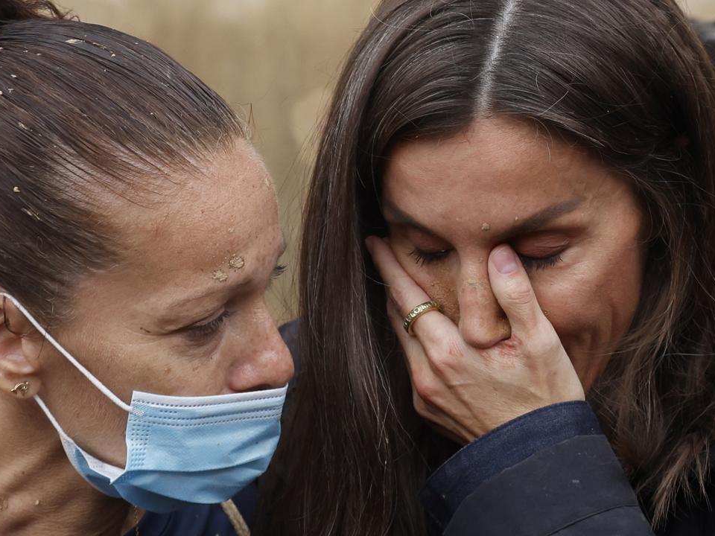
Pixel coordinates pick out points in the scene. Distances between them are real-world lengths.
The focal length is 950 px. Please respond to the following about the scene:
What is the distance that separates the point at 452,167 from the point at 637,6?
0.58m

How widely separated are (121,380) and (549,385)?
95 centimetres

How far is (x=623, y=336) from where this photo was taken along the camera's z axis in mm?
2340

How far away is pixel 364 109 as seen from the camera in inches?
88.3

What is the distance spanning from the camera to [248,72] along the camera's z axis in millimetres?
4744

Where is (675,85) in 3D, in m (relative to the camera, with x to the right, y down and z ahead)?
(0.73, -0.42, 2.20)

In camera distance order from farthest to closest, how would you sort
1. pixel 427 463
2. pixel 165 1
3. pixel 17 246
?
pixel 165 1 → pixel 427 463 → pixel 17 246

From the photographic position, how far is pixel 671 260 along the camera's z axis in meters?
2.29

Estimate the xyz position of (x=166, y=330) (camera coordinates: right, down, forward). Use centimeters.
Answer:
(-40, 13, 200)

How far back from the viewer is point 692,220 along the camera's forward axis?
2310mm

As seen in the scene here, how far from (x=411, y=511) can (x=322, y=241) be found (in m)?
0.72

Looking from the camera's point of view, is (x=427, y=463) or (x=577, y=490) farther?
(x=427, y=463)

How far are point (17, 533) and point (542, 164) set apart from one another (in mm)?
1428

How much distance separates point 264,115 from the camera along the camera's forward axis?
4.90 m

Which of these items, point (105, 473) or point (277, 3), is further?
point (277, 3)

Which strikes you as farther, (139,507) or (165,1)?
(165,1)

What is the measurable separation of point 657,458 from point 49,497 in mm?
1405

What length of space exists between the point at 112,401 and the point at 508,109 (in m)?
1.07

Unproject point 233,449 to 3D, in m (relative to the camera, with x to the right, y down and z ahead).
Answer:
(-0.28, 0.41, 2.16)

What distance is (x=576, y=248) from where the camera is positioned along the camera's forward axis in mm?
2171

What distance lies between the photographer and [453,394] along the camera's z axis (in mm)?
2273

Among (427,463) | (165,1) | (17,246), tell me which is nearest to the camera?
(17,246)

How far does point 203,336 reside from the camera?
207 cm
